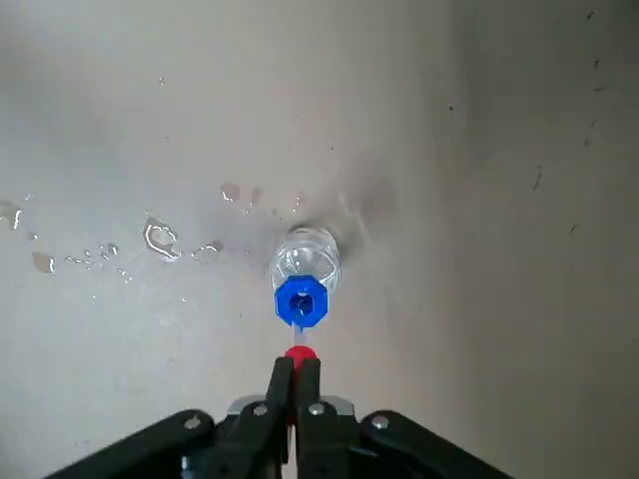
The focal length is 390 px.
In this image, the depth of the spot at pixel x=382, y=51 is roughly 30.8 cm.
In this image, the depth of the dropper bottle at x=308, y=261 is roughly 28.4 cm.
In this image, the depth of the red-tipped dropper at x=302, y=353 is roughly 15.0 cm.
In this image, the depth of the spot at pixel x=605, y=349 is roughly 37.6 cm.
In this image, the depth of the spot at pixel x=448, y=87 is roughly 31.4 cm.
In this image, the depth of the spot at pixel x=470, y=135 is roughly 32.4 cm.
